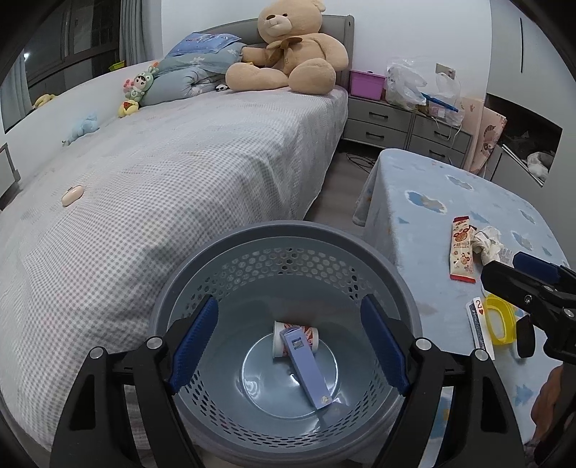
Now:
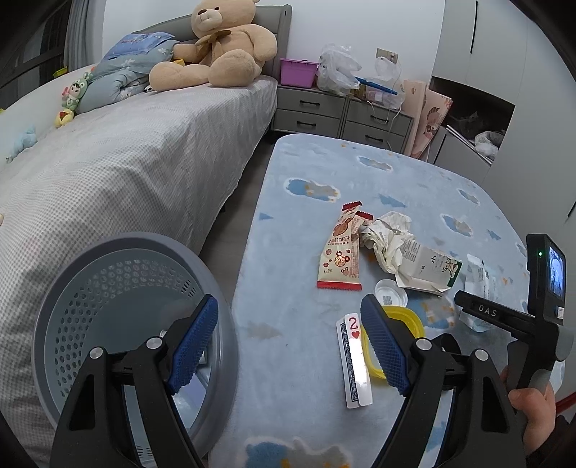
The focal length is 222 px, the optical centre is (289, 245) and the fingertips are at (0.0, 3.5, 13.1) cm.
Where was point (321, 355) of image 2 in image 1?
[461, 327]
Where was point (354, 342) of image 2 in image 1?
[481, 317]
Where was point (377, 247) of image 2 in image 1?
[486, 251]
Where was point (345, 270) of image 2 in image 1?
[466, 267]
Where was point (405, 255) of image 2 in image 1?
[501, 259]
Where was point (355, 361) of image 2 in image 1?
[483, 330]
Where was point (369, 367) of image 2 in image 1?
[492, 334]
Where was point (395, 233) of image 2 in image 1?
[492, 243]
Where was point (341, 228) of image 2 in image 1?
[461, 235]
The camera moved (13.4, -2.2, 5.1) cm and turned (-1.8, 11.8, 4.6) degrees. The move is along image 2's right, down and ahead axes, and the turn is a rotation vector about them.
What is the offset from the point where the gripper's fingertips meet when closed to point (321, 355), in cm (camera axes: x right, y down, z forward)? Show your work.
Match in image 1: (461, 327)
Lens distortion: too large to triangulate
Estimated depth ≈ 17.4 cm
Right of the camera ≈ 2.8 cm
Down from the camera ≈ 9.5 cm
From the fingertips = (right, down, depth) - fingertips = (2.8, 9.5, 17.4) - (0.0, 3.5, 13.1) = (2.8, 6.0, 4.3) cm
Between the fingers? no
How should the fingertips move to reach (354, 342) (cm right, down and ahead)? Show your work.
Match in image 1: (481, 317)
Lens distortion: too large to triangulate
Estimated depth ≈ 17.0 cm
Right of the camera ≈ 5.5 cm
Down from the camera ≈ 8.2 cm
From the fingertips = (right, down, depth) - fingertips = (5.5, 8.2, 17.0) - (0.0, 3.5, 13.1) = (5.5, 4.7, 3.9) cm
Between the fingers? no
